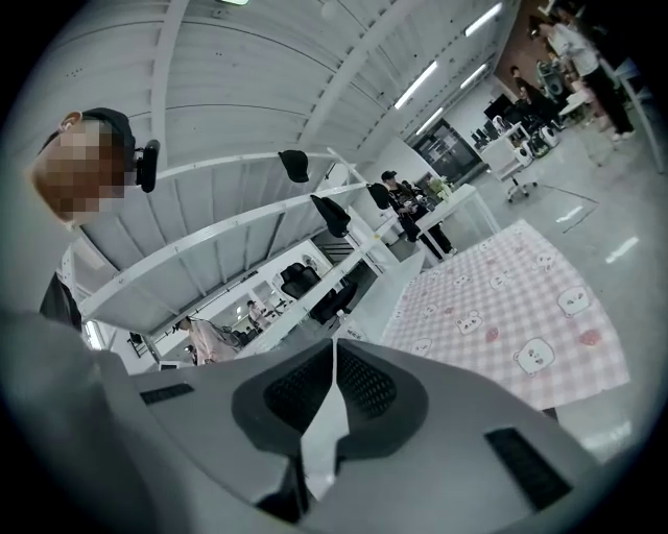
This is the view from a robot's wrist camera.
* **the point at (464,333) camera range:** 358 millimeters
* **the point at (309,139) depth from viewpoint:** 2002 millimeters
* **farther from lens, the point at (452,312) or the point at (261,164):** the point at (261,164)
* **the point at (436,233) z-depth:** 1994 millimeters
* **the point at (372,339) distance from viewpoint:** 680 millimeters
